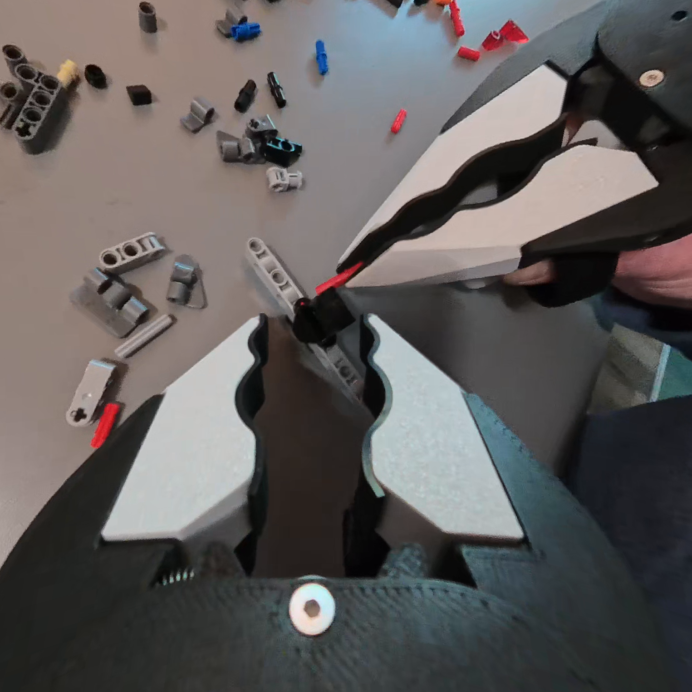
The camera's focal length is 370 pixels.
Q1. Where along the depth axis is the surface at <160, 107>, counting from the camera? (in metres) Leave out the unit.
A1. 0.158

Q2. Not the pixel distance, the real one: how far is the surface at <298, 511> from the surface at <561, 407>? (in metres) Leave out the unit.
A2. 0.162

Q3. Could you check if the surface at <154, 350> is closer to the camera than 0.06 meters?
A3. nope

